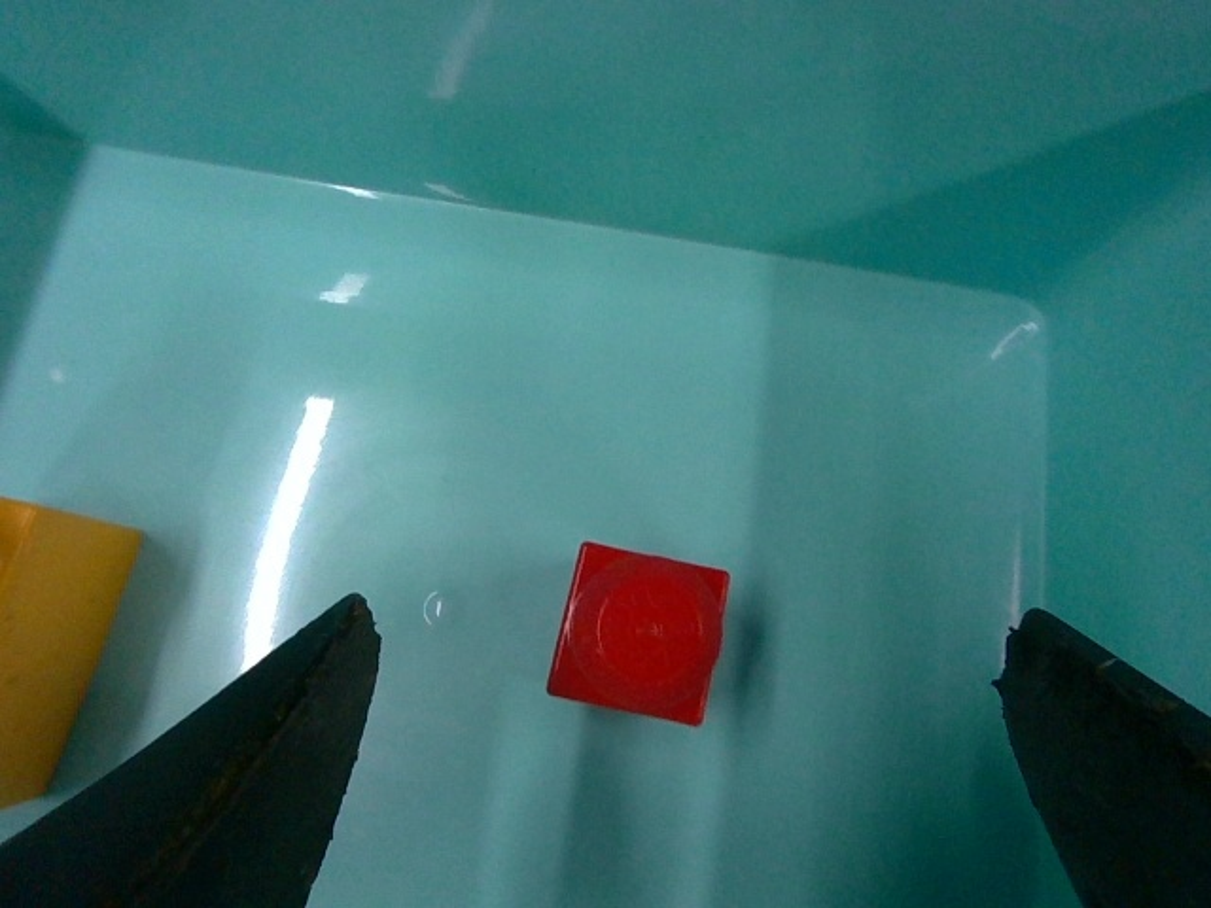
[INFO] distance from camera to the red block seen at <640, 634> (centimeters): 14.0
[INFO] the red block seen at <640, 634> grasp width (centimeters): 2.9
